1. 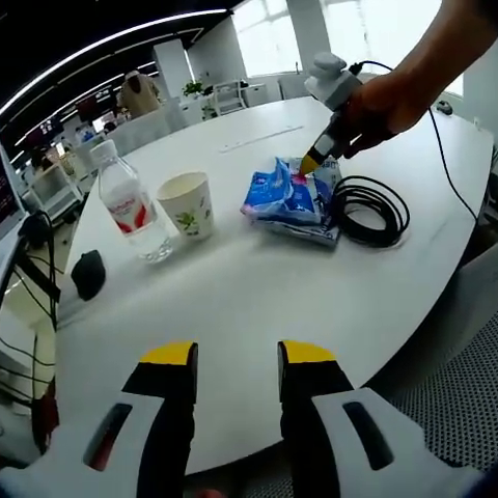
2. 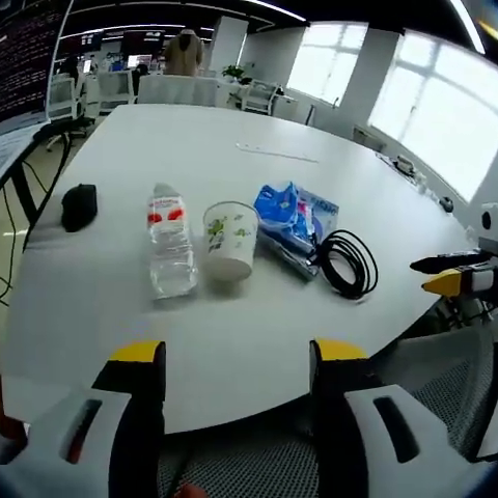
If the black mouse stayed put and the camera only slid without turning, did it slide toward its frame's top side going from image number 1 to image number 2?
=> no
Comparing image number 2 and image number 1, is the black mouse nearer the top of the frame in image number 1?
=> no
